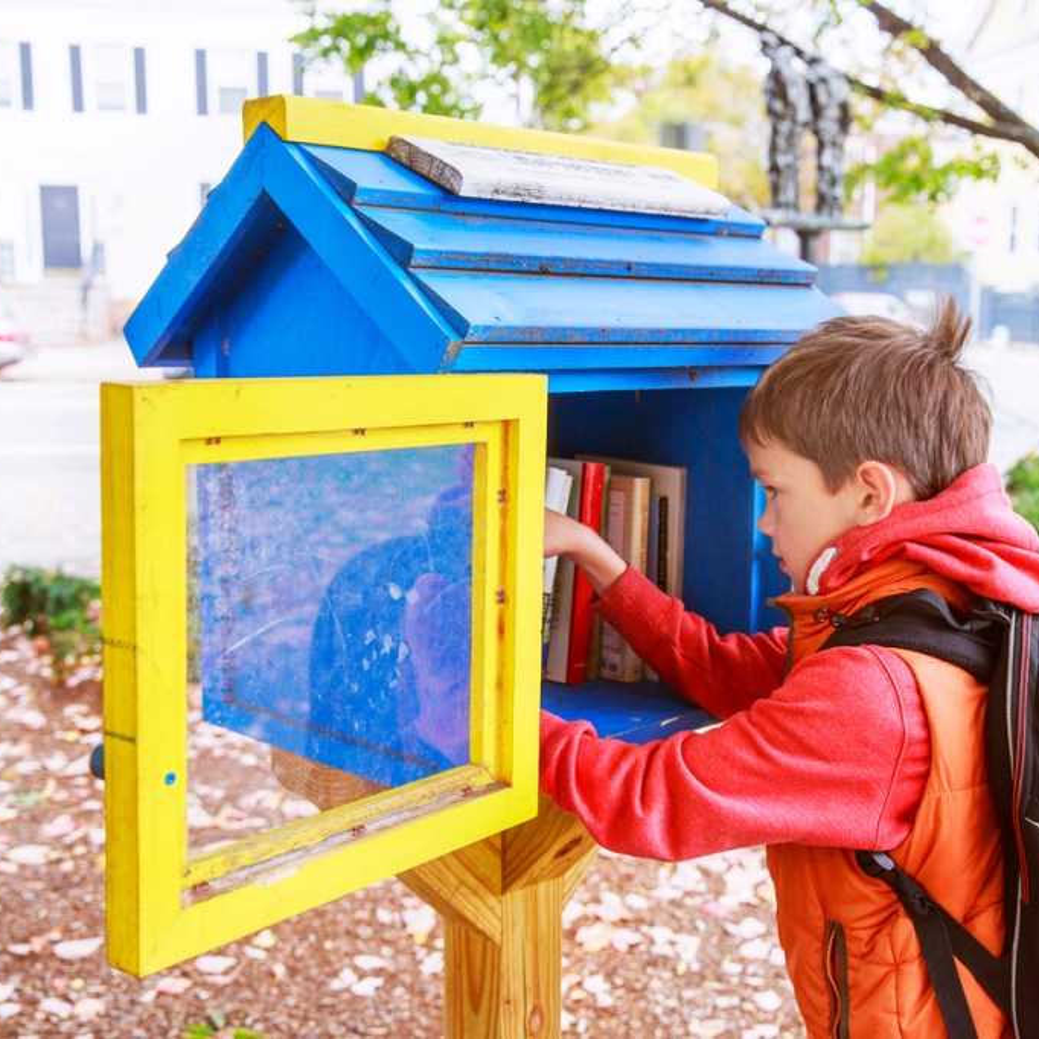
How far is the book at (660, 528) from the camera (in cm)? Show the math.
Opposite edges: (604, 455), (680, 597)
Actual size ≈ 26.7 cm
Size in the image = √((680 - 604)² + (597 - 455)²) = 161 px
Focal length ≈ 1300 px
Depth = focal length · actual size / size in the image = 1300 · 26.7 / 161 = 215.6 cm
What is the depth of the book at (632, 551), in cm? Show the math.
Opposite edges: (627, 474), (619, 682)
Actual size ≈ 33.6 cm
Size in the image = √((627 - 619)² + (682 - 474)²) = 208 px
Depth = focal length · actual size / size in the image = 1300 · 33.6 / 208 = 210.0 cm
